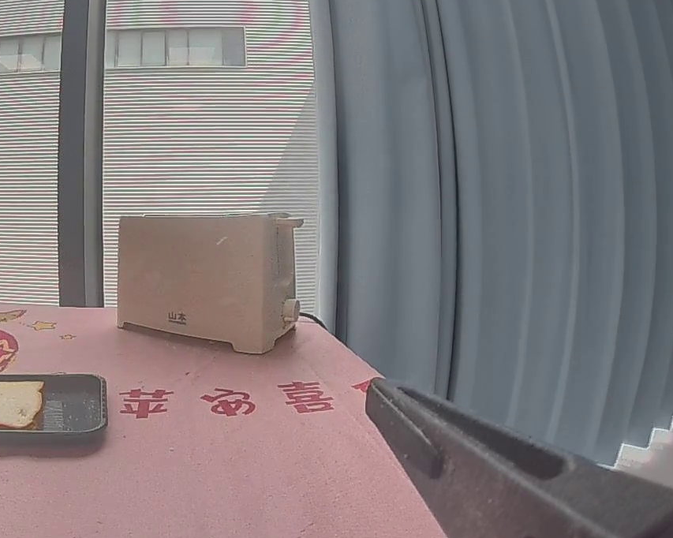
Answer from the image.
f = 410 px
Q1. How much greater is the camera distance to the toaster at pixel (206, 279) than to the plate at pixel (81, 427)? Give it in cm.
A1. Just about 21.4 cm.

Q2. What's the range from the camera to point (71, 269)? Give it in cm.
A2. Close to 80.8 cm.

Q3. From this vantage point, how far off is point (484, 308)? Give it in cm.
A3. That's 103.9 cm.

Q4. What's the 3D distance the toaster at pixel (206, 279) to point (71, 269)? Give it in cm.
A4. 54.3 cm or so.

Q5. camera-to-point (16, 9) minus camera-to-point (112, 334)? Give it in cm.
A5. Estimated 23.2 cm.

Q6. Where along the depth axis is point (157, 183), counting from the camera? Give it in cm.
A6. Estimated at 91.6 cm.

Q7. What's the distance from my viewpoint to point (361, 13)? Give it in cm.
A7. The depth is 79.2 cm.

